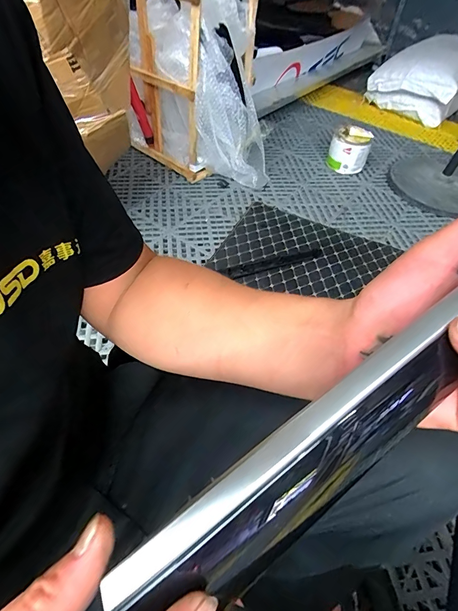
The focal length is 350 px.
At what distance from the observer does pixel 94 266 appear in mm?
280

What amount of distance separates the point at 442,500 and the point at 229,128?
133.8 centimetres

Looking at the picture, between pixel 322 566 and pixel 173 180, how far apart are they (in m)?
1.394

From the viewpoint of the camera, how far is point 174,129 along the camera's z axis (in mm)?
1424

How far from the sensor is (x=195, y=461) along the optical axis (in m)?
0.352

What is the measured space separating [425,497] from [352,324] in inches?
7.10

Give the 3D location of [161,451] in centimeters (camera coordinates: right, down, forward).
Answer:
(-6.9, 14.9, 35.9)

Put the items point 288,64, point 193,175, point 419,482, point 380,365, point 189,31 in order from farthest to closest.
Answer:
point 288,64 → point 193,175 → point 189,31 → point 419,482 → point 380,365

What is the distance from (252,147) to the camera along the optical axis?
4.894ft

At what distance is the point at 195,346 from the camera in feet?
0.907

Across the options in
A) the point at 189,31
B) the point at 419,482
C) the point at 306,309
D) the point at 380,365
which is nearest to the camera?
the point at 380,365

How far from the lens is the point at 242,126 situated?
1336mm

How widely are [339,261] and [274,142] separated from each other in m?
0.909

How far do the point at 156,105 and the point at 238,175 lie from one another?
0.424 metres

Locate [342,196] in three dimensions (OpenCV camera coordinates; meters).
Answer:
(0.477, -0.458, 1.478)

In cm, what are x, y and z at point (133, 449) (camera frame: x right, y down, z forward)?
(-9.7, 14.7, 36.0)

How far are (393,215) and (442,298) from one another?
147.8cm

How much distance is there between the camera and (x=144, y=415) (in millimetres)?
373

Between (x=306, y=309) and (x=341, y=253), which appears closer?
(x=306, y=309)

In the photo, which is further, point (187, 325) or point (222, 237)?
point (222, 237)

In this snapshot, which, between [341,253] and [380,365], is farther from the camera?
[341,253]

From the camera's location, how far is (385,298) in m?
0.198

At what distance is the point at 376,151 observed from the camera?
1805 mm
